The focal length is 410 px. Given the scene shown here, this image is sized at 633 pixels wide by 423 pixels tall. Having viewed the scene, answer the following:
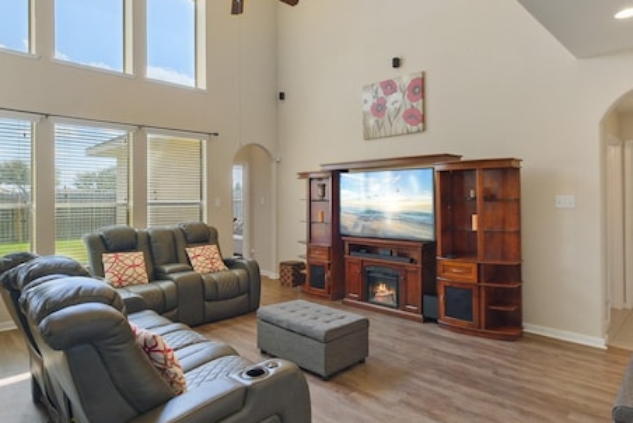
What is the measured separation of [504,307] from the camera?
4.10 metres

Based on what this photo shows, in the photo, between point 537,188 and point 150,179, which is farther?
point 150,179

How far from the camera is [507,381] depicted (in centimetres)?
312

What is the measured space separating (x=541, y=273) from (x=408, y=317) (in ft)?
4.95

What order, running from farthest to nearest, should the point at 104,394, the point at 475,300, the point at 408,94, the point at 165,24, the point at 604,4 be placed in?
the point at 165,24, the point at 408,94, the point at 475,300, the point at 604,4, the point at 104,394

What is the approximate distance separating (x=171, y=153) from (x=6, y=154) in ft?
6.43

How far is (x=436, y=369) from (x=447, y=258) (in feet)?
4.65

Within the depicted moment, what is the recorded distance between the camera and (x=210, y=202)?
21.4ft

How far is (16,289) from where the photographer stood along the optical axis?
87.6 inches

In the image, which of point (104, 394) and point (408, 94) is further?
point (408, 94)

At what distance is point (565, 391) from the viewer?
2938 millimetres

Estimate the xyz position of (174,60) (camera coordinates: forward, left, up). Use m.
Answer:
(6.23, 2.16, 2.30)

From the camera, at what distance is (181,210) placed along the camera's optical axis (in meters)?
6.28

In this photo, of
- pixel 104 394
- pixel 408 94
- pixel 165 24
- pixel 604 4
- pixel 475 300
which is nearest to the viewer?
pixel 104 394

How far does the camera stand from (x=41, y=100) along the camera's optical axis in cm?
490

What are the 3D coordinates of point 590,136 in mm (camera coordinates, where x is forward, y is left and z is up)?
(3812, -2637, 723)

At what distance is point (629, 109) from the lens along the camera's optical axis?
15.9ft

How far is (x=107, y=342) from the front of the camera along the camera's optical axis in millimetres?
1458

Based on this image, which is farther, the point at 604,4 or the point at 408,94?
the point at 408,94

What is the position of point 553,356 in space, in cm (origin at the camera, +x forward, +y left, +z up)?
(360, -211, -129)

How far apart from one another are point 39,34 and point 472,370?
5.89m

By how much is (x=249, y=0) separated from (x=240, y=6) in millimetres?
3372

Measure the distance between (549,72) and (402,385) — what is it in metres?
3.36
